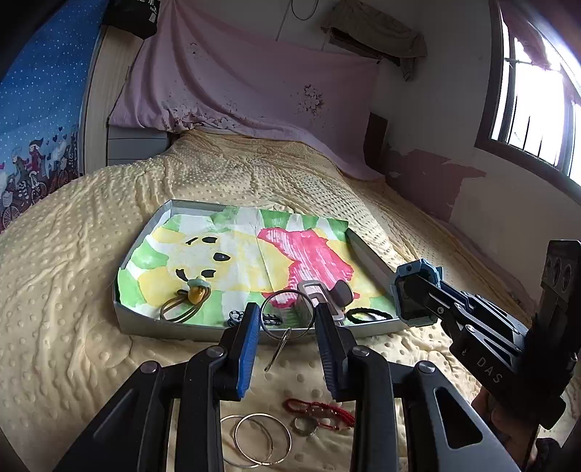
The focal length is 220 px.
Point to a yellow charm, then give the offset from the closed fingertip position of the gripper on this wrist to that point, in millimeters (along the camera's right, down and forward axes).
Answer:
(192, 297), offset (-92, 9, 73)

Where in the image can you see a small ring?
(305, 425)

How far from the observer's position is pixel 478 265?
26.18 inches

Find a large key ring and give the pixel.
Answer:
[287, 320]

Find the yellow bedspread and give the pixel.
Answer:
[91,291]

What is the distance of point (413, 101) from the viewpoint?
1.173m

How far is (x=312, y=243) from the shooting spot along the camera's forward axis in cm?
39.3

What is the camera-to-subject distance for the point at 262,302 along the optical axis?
0.791 ft

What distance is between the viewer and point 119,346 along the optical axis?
0.139m

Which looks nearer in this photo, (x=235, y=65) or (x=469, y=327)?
(x=469, y=327)

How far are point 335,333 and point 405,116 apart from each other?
1824mm

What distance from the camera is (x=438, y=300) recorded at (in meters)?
0.131

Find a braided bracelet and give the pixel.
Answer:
(269,318)

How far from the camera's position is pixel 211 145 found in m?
0.960

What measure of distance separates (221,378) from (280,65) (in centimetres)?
170.9

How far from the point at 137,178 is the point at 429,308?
54.7cm

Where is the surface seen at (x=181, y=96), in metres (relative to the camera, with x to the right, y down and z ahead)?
(-0.608, -0.906, 0.954)

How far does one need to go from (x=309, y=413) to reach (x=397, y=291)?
0.425 feet

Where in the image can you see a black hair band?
[369, 315]

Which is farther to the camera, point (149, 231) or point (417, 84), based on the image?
point (417, 84)

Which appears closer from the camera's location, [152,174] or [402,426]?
[402,426]

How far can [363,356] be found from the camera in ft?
0.228

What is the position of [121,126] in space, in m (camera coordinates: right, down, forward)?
(-0.932, -0.715, 0.843)
